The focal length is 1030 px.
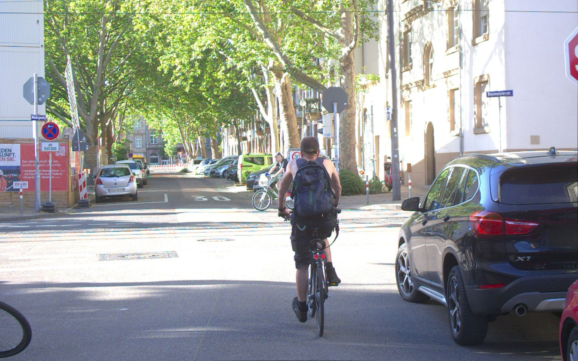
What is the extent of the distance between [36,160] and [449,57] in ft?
54.6

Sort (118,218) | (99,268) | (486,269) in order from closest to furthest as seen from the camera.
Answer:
(486,269) → (99,268) → (118,218)

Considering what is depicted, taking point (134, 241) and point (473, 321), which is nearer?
point (473, 321)

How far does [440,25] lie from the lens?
4256 cm

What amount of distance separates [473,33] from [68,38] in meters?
45.7

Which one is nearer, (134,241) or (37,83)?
(134,241)

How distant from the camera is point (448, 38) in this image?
4148cm

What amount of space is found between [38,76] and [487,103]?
55.8ft

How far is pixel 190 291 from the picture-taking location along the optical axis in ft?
41.8

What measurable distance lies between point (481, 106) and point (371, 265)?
75.5 feet

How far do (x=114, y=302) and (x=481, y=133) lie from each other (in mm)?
27229

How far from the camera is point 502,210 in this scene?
8.17 metres

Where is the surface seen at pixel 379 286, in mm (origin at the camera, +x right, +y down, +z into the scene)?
(1167, 1378, 13028)

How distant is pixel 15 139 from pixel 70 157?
2067mm

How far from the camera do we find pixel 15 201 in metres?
37.5

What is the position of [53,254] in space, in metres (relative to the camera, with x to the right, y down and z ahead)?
(-4.15, 1.37, 18.32)

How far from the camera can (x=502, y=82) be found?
34.9 metres

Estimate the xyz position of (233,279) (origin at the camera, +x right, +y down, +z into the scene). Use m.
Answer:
(-0.71, 1.35, 13.63)

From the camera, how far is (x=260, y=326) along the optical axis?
9776 millimetres

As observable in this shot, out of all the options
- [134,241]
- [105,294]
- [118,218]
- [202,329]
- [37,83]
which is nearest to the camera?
[202,329]

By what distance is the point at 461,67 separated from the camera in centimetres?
3975

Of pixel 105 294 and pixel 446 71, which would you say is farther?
pixel 446 71

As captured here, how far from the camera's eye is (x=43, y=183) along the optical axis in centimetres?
3775
